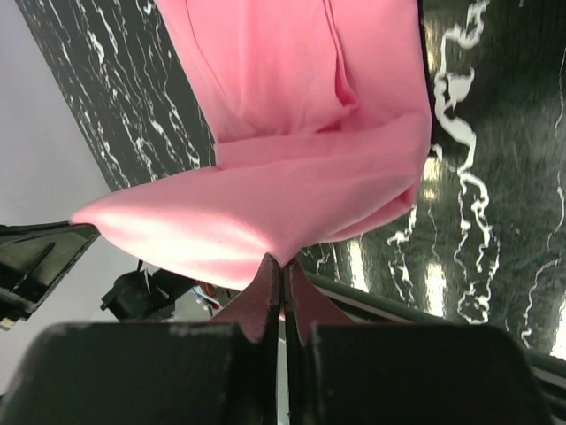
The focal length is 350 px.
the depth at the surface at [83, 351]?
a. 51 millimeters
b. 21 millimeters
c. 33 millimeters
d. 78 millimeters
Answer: c
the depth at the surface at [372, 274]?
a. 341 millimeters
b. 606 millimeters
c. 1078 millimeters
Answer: a
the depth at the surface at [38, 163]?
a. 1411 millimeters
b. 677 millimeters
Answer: b
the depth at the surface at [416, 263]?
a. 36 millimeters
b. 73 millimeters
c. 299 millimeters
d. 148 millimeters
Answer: c
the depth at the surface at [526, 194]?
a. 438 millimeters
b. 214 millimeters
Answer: b
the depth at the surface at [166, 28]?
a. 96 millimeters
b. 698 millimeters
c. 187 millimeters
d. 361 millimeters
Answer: d
